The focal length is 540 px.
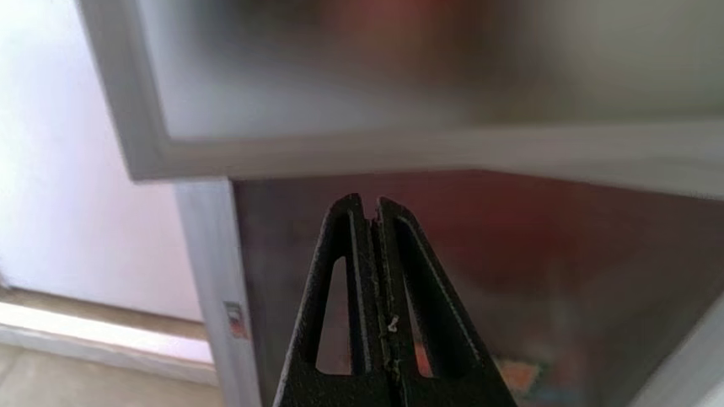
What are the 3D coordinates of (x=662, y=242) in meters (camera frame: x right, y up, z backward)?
(0.296, -0.039, -0.557)

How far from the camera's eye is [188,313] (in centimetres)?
115.7

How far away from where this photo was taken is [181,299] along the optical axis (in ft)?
3.67

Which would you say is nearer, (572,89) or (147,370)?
(572,89)

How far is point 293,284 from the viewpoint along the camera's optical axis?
0.70 m

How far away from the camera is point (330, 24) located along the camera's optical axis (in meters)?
0.32

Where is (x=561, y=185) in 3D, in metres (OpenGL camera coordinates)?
(0.187, 0.016, -0.530)

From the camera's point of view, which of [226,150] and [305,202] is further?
[305,202]

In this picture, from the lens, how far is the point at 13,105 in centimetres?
83.6

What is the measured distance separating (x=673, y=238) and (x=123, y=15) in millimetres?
524

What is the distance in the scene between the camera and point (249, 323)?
0.77 meters

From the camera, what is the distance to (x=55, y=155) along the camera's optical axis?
35.29 inches

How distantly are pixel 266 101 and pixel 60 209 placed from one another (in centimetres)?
81.8

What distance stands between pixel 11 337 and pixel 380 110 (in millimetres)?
1327

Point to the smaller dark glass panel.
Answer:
(497, 277)

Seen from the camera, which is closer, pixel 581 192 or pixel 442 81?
pixel 442 81

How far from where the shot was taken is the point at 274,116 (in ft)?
1.18

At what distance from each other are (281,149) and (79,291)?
1.00 metres
